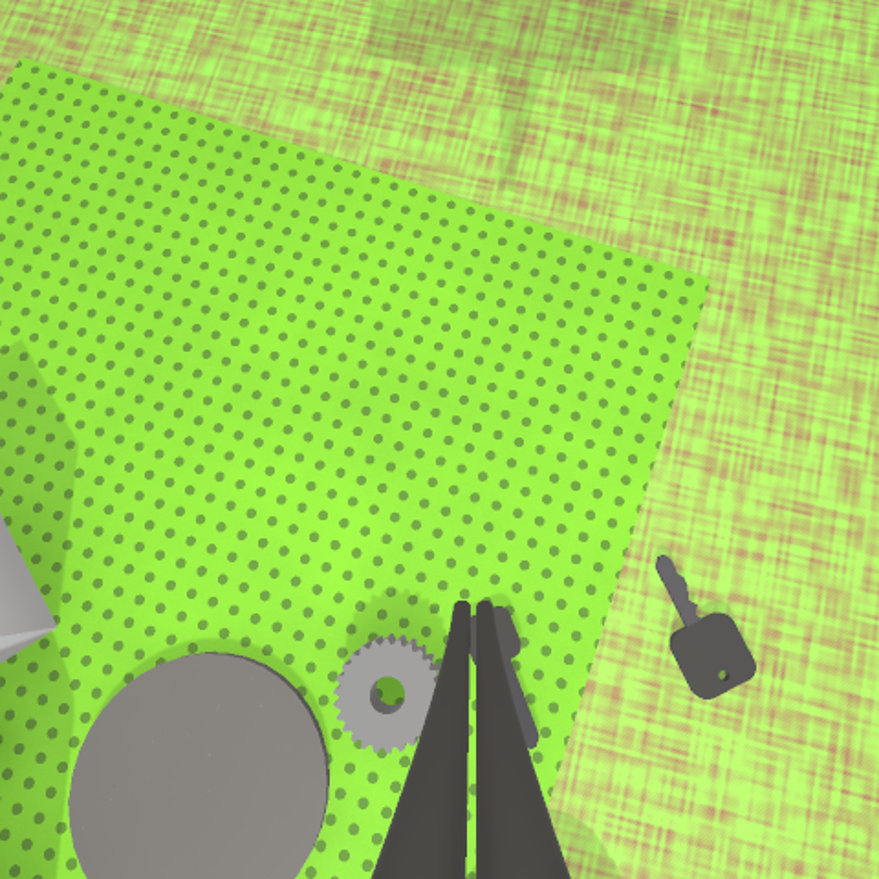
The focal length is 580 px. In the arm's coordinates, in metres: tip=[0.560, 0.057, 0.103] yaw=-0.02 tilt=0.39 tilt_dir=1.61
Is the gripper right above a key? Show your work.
Key: pixel (510, 652)
Where the gripper would land: (480, 585)
Error right in the image ≈ 0.011 m
Error up in the image ≈ -0.025 m
Image right, in the arm's axes = (cos(yaw), sin(yaw)) = (cos(-0.02), sin(-0.02)) = (1.000, -0.020)
Image up, in the arm's axes = (-sin(yaw), cos(yaw)) = (0.020, 1.000)
Move = error right × image right + error up × image up = 0.011 × (1.000, -0.020) + (-0.025) × (0.020, 1.000) = (0.010, -0.025) m
New position = tip + move = (0.560, 0.057) + (0.010, -0.025) = (0.570, 0.032) m
Length of the move = √(0.010² + (-0.025)²) = 0.027 m
Lined up (within 0.02 m)? 0.027 ≥ 0.02, so no
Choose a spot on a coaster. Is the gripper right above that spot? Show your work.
Coaster: pixel (200, 775)
Where the gripper would land: (480, 585)
Error right in the image ≈ -0.102 m
Error up in the image ≈ -0.067 m
Image right, in the arm's axes = (cos(yaw), sin(yaw)) = (cos(-0.02), sin(-0.02)) = (1.000, -0.020)
Image up, in the arm's axes = (-sin(yaw), cos(yaw)) = (0.020, 1.000)
Move = error right × image right + error up × image up = -0.102 × (1.000, -0.020) + (-0.067) × (0.020, 1.000) = (-0.103, -0.065) m
New position = tip + move = (0.560, 0.057) + (-0.103, -0.065) = (0.457, -0.008) m
Length of the move = √((-0.103)² + (-0.065)²) = 0.122 m
Lined up (within 0.02 m)? 0.122 ≥ 0.02, so no
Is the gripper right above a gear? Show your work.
Gear: pixel (367, 702)
Where the gripper would land: (480, 585)
Error right in the image ≈ -0.040 m
Error up in the image ≈ -0.040 m
Image right, in the arm's axes = (cos(yaw), sin(yaw)) = (cos(-0.02), sin(-0.02)) = (1.000, -0.020)
Image up, in the arm's axes = (-sin(yaw), cos(yaw)) = (0.020, 1.000)
Move = error right × image right + error up × image up = -0.040 × (1.000, -0.020) + (-0.040) × (0.020, 1.000) = (-0.041, -0.039) m
New position = tip + move = (0.560, 0.057) + (-0.041, -0.039) = (0.519, 0.018) m
Length of the move = √((-0.041)² + (-0.039)²) = 0.057 m
Lined up (within 0.02 m)? 0.057 ≥ 0.02, so no
